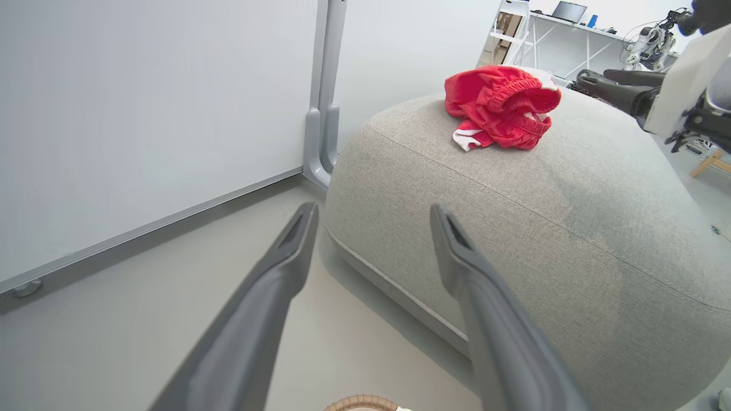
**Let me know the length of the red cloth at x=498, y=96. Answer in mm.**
147 millimetres

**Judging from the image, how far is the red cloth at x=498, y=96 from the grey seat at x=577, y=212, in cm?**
16.7 centimetres

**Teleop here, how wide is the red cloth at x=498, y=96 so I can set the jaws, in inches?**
3.9 inches

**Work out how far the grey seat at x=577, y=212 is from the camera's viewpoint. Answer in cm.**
31.7 centimetres

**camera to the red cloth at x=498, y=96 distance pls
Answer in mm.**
346 millimetres

